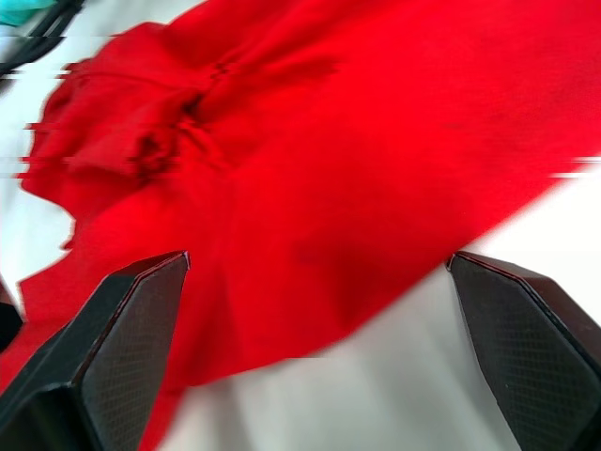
I want to know how far the surface at <74, 105> is from the camera. (in mm) 186 mm
In this picture, how far from the camera is the surface at <65, 161>? (in mm) 189 mm
How far off is the surface at <539, 407> from whoever took this picture? (in mm) 66 mm
Can you measure the surface at <74, 105> to the surface at <109, 289>? (in mm) 159 mm
Between the surface at <565, 417> and the surface at <65, 161>, what's the distance? (in mm) 220 mm
Is the surface at <148, 210> farther from the camera than the surface at <109, 289>? Yes
Estimate the true distance between the surface at <467, 171> and the surface at <539, 407>. (in mm) 56 mm
How far does the surface at <565, 417> lie from the point of view of this shot? (in mm) 61 mm
